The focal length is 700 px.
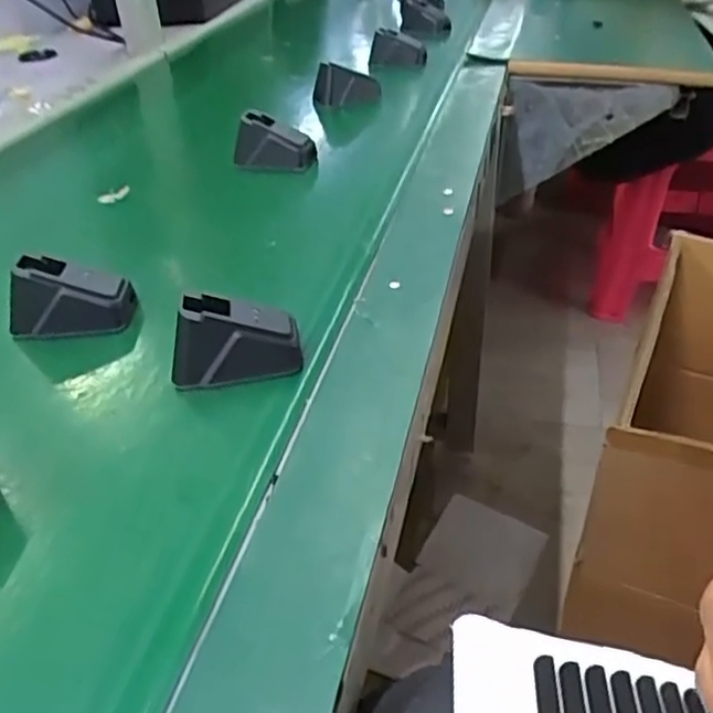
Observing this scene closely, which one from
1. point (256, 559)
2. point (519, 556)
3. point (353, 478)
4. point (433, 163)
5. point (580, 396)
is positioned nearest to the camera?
point (256, 559)

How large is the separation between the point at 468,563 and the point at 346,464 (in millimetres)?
879

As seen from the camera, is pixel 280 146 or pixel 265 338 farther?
pixel 280 146

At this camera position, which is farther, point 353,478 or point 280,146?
point 280,146

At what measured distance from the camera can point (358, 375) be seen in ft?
1.192

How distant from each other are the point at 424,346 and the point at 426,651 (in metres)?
0.759

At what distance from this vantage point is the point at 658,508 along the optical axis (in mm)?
626

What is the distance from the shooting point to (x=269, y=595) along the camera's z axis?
0.268 meters

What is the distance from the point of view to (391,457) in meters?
0.326

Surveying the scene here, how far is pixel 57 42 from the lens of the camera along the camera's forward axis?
3.309 feet

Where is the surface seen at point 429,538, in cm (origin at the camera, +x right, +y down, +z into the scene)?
(12.1, 30.0, 116.1)

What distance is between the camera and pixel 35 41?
101.7 cm

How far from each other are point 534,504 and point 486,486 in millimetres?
93

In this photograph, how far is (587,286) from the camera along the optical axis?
73.81 inches

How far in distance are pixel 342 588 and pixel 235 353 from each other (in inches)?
5.79

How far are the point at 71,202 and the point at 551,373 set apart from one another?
0.988 meters

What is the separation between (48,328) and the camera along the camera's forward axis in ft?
1.361

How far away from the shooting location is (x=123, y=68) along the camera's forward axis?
0.963 metres

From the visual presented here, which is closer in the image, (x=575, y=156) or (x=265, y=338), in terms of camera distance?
(x=265, y=338)

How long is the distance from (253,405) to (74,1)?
107.9 centimetres

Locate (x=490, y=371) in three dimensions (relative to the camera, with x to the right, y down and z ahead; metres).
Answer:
(0.276, 0.031, 1.446)

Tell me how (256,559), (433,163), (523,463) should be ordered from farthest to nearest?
(523,463)
(433,163)
(256,559)

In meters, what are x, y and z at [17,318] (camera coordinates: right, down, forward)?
(-0.200, -0.022, 0.413)
